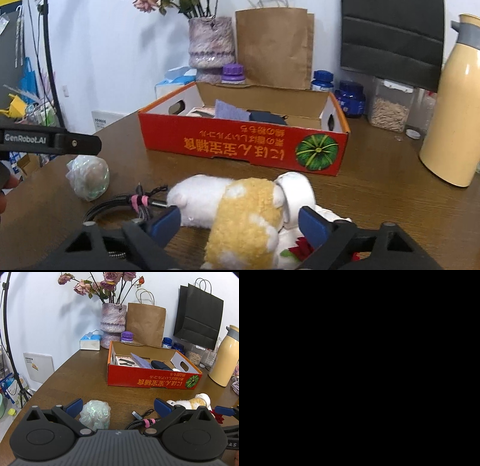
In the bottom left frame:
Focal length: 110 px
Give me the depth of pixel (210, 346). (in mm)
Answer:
It's about 462 mm away.
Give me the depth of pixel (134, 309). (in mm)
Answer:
It's about 507 mm away.
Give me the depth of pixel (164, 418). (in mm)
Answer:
It's about 72 mm away.
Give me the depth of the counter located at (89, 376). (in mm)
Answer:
It's about 351 mm away.
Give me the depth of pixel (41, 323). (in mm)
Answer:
It's about 640 mm away.
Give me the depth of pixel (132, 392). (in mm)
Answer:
It's about 306 mm away.
